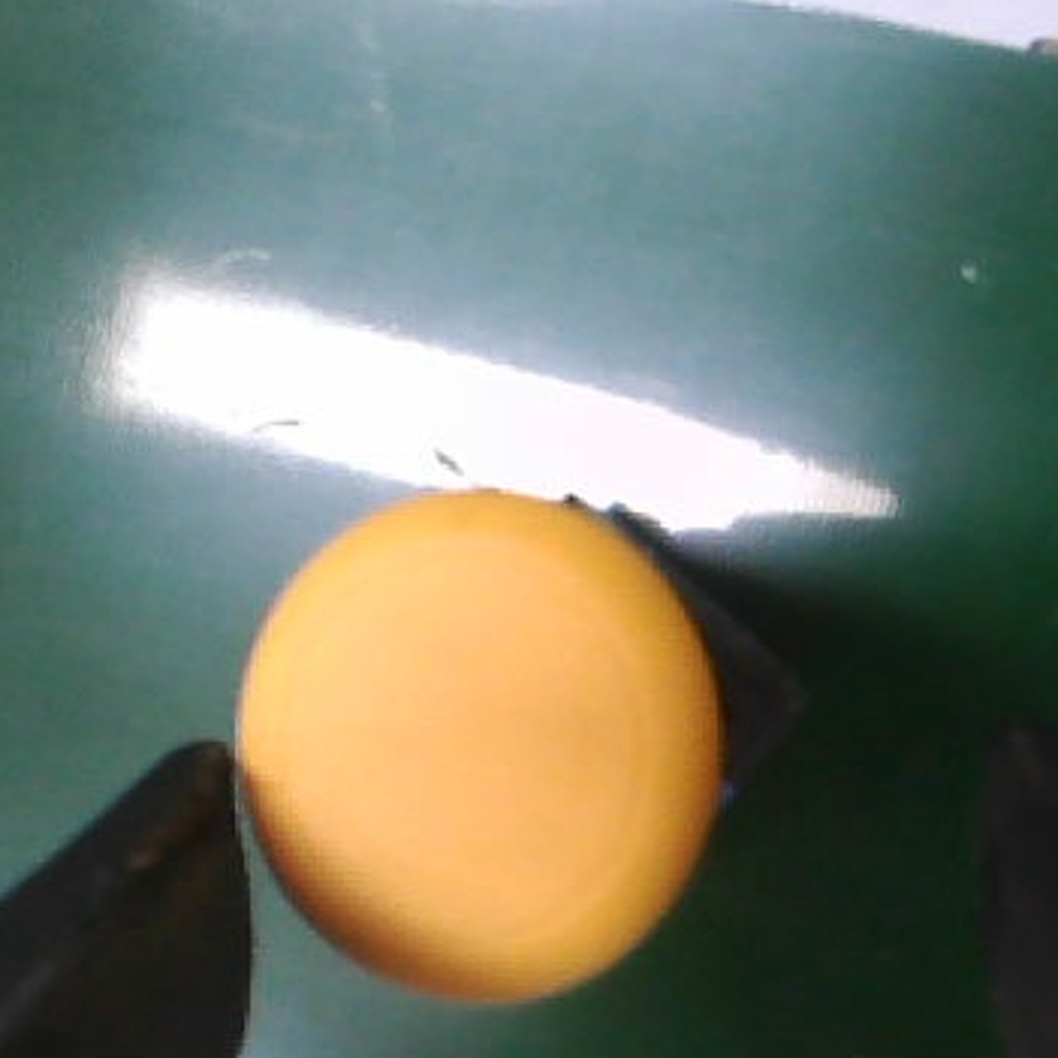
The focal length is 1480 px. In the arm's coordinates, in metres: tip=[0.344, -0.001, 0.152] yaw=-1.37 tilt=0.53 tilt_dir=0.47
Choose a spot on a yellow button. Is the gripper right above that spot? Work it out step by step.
Yellow button: at (480, 718)
Going straight down, the gripper lands at: (640, 849)
Offset right in the image ≈ -0.009 m
Offset up in the image ≈ 0.010 m
Image right, in the arm's axes = (cos(yaw), sin(yaw)) = (cos(-1.37), sin(-1.37)) = (0.199, -0.980)
Image up, in the arm's axes = (-sin(yaw), cos(yaw)) = (0.980, 0.199)
Move = offset right × image right + offset up × image up = -0.009 × (0.199, -0.980) + 0.010 × (0.980, 0.199) = (0.008, 0.011) m
New position = tip + move = (0.344, -0.001) + (0.008, 0.011) = (0.352, 0.010) m
Length of the move = √(0.008² + 0.011²) = 0.014 m
Lined up (within 0.02 m)? 0.014 < 0.02, so yes
